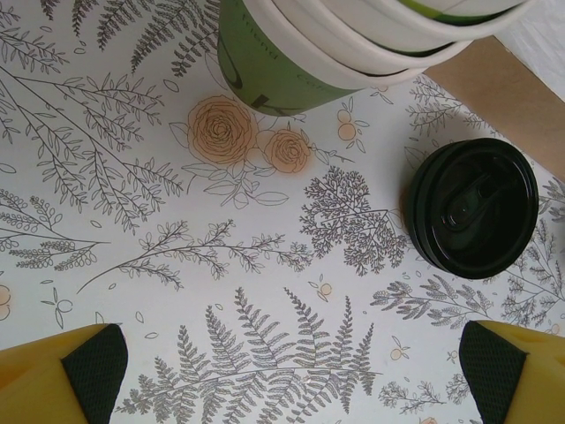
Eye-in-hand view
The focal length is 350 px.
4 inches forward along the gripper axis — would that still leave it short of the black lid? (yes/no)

yes

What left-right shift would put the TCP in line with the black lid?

right: 4.9 inches

